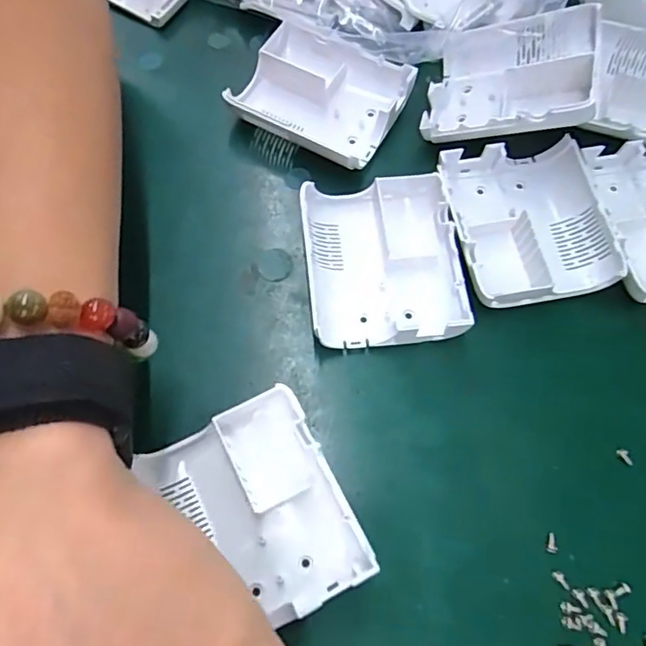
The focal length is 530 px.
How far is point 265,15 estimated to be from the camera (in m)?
0.299

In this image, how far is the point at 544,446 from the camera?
227 mm

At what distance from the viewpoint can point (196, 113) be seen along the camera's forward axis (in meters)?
0.288

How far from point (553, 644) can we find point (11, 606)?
183 mm

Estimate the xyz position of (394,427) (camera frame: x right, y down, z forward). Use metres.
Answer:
(0.031, 0.045, 0.230)

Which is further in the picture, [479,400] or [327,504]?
[479,400]

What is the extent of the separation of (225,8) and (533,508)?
0.312 m

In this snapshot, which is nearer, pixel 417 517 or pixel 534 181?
pixel 417 517

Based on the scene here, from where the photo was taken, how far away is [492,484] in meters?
0.220

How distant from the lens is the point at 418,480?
0.220 m

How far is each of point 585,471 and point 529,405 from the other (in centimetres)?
3.4

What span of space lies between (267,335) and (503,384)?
108 millimetres

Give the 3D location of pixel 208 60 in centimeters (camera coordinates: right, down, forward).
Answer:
(-6.5, -15.0, 30.2)

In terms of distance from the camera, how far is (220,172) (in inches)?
10.78

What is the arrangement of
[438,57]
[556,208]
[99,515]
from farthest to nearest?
[438,57] > [556,208] > [99,515]

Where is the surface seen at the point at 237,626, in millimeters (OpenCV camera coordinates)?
(-24, 86, 150)

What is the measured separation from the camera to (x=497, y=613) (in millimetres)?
202

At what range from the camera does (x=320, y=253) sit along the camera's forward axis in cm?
25.0

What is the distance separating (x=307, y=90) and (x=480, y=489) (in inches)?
8.55

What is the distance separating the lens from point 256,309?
0.811 ft

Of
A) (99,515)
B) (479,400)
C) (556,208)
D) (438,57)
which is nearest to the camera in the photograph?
(99,515)

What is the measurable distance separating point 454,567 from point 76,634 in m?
0.138
